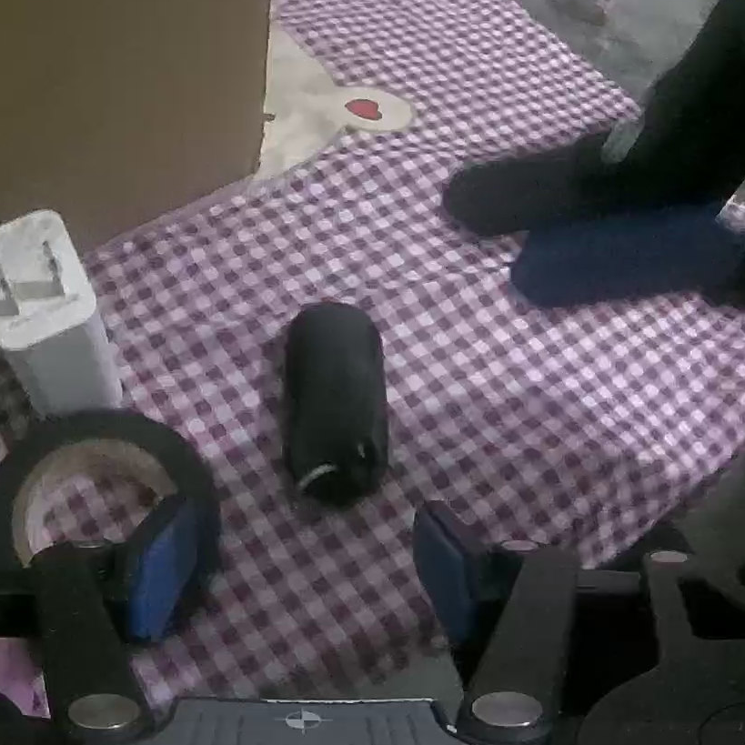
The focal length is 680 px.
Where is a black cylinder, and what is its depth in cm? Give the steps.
Position in the image: (336, 406)
Opposite edges: (280, 407), (388, 403)
Apparent span = sqrt((388 - 280)**2 + (407 - 403)**2) = 108 px
Real span ~ 3.0 cm
Depth = focal length * real span / apparent span = 680 * 3.0 / 108 = 18.9 cm
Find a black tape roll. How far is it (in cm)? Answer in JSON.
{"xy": [94, 462], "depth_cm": 18.0}
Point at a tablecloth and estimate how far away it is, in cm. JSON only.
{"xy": [532, 391], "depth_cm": 21.0}
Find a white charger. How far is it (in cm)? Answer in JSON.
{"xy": [45, 309], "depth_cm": 16.0}
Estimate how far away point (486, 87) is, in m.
0.304
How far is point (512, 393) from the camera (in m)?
0.209
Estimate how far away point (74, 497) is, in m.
0.178
